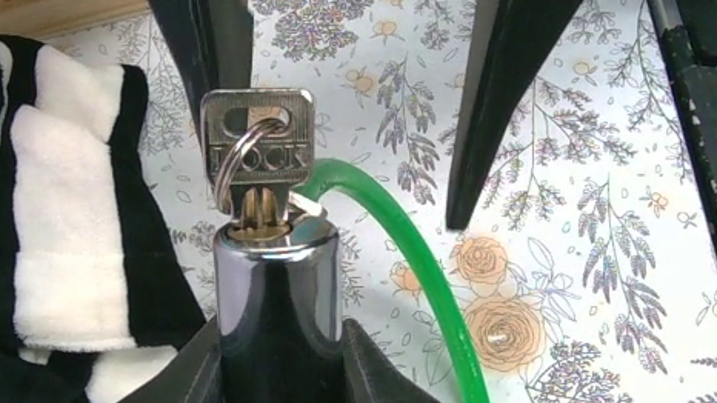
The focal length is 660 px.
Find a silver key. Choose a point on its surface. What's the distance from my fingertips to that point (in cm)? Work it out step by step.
Where the fingertips would meet: at (287, 329), depth ≈ 14.9 cm
Silver key: at (259, 154), depth ≈ 10.8 cm
Forward = object depth − fingertip depth = 10.8 − 14.9 = -4.1 cm
Right of the fingertips ≈ -0.4 cm
Down from the fingertips ≈ -3.3 cm
Straight-line distance = √(forward² + right² + down²) = √((-4.1)² + (-0.4)² + (-3.3)²) = 5.3 cm
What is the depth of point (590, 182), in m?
0.359
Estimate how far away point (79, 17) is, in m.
0.484
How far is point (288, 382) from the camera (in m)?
0.110
